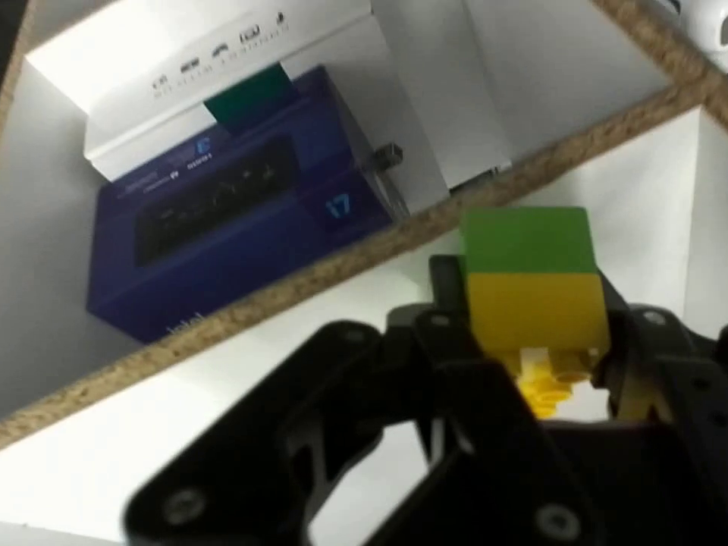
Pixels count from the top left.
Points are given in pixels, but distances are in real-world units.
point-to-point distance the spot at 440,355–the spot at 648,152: 10.7 centimeters
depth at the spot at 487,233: 14.9 centimeters
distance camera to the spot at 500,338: 13.4 centimeters
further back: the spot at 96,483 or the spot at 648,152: The spot at 96,483
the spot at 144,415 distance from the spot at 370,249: 10.5 centimeters
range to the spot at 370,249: 17.7 centimeters
